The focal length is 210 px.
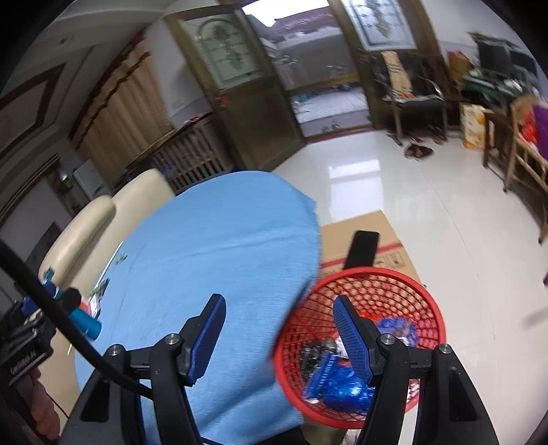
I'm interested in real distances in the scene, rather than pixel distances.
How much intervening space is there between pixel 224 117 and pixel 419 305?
1.94 meters

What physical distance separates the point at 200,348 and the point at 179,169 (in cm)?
256.1

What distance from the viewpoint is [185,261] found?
441 mm

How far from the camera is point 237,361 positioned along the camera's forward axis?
0.760 feet

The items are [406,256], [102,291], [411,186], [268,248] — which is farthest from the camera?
[411,186]

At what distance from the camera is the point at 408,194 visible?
117.2 cm

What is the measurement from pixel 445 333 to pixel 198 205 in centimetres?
70.0

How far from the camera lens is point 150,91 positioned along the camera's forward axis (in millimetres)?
1945

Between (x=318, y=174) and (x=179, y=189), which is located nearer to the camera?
(x=318, y=174)

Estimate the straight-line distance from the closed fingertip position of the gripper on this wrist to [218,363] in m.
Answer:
0.18

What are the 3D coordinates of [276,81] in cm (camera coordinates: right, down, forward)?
(-0.2, -175.4, 182.8)

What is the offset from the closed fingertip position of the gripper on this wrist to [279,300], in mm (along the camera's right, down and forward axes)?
(3, 44, 149)

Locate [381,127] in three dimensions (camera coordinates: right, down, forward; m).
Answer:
(1.257, -1.366, 2.034)

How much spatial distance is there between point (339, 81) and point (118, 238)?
2.61 m

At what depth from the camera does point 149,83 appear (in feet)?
6.06

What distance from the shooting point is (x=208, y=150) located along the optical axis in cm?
198.7

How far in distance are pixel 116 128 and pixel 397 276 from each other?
397.9 centimetres

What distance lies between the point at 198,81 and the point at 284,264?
1.89m

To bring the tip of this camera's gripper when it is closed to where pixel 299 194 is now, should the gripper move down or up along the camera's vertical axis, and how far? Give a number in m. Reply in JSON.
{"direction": "up", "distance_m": 0.142}

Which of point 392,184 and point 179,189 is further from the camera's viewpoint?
point 179,189

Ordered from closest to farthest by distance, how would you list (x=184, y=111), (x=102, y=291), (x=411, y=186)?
1. (x=102, y=291)
2. (x=411, y=186)
3. (x=184, y=111)

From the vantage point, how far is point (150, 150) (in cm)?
197.3

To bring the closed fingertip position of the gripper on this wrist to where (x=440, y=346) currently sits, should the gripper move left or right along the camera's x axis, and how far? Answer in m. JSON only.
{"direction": "right", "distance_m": 0.070}

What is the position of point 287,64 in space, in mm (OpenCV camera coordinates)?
(129, -2114, 1851)

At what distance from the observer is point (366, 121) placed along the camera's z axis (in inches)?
92.16

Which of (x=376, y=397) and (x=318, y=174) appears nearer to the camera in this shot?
(x=376, y=397)

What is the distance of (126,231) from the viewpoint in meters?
0.81
